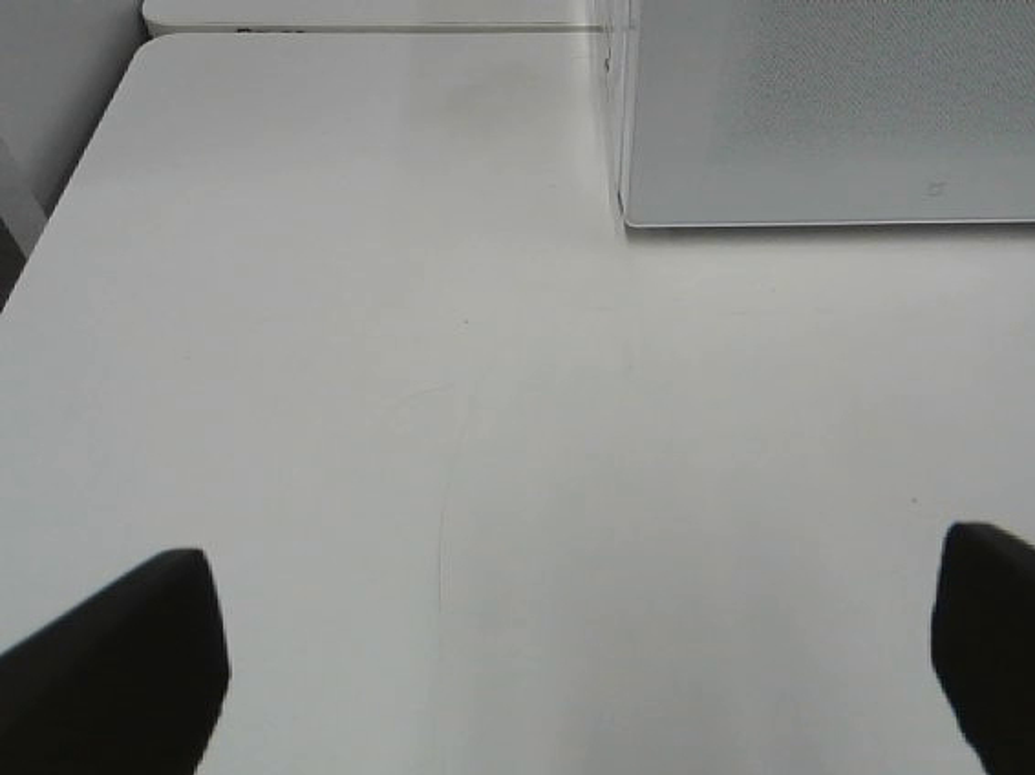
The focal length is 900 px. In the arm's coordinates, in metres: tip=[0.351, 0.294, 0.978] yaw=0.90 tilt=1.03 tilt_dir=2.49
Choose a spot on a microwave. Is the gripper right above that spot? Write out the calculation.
Microwave: at (878, 110)
Spot straight below the gripper: below the picture
Gap right in the picture ≈ 0.157 m
Gap up in the picture ≈ 0.372 m
Picture right, in the arm's axes = (cos(yaw), sin(yaw)) = (cos(0.90), sin(0.90)) = (0.622, 0.783)
Picture up, in the arm's axes = (-sin(yaw), cos(yaw)) = (-0.783, 0.622)
Move = gap right · picture right + gap up · picture up = 0.157 · (0.622, 0.783) + 0.372 · (-0.783, 0.622) = (-0.194, 0.354) m
New position = tip + move = (0.351, 0.294) + (-0.194, 0.354) = (0.157, 0.648) m
Distance to move = √((-0.194)² + 0.354²) = 0.404 m
Lined up (within 0.02 m)? 0.404 ≥ 0.02, so no
